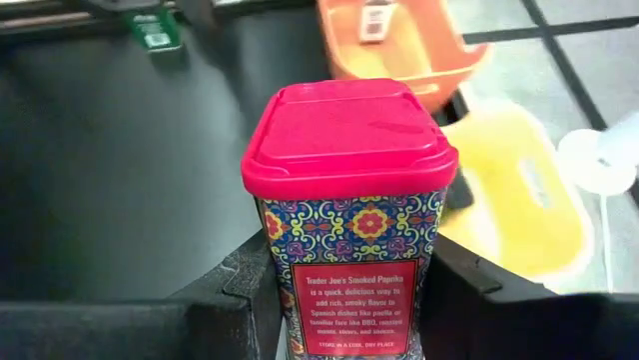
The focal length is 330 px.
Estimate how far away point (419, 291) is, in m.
0.080
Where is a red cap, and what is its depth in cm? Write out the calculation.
Location: (349, 141)
Endpoints: (248, 144), (443, 134)
Apparent size = sqrt((443 - 248)^2 + (144 - 134)^2) = 195 px
Actual size: about 4.2 cm
Distance = focal length * actual size / apparent size = 330 * 4.2 / 195 = 7.1 cm
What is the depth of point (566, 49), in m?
1.634
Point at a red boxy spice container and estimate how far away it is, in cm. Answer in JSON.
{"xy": [349, 161], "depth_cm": 6.4}
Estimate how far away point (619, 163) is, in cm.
124.7
